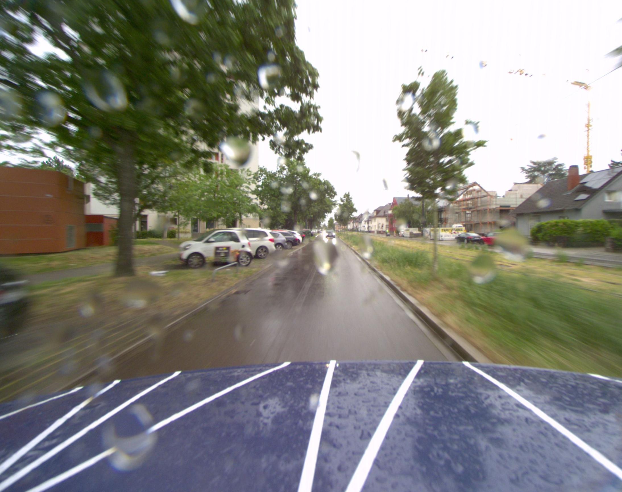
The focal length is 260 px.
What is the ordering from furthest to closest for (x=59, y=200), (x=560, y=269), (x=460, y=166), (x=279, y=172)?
(x=279, y=172) → (x=59, y=200) → (x=560, y=269) → (x=460, y=166)

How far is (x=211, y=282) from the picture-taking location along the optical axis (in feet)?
24.4

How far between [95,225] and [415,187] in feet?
83.7

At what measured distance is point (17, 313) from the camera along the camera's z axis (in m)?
3.64

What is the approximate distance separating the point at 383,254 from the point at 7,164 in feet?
73.0

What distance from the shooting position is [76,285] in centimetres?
738

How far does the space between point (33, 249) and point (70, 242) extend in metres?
1.59

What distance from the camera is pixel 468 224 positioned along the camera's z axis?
41905mm

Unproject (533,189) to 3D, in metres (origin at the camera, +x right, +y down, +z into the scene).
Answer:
(38.79, -9.75, 41.06)

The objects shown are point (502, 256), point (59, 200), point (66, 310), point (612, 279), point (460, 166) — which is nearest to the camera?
point (66, 310)

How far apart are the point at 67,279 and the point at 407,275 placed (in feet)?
33.9

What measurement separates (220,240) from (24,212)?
25.3 ft

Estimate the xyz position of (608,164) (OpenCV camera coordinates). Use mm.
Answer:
(68273, -18626, 52280)

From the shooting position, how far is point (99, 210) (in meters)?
33.8

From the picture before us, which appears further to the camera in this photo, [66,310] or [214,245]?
[214,245]

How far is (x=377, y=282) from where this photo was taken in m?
8.18

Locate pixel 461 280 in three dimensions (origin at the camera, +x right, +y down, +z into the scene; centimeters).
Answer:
(451, 103, 737)

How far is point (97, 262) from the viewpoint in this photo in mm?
11398

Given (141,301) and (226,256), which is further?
(226,256)

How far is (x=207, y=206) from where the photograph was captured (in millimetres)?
22154

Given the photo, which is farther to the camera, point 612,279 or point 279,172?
point 279,172

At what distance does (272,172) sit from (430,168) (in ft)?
96.3

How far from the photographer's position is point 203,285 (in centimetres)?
736
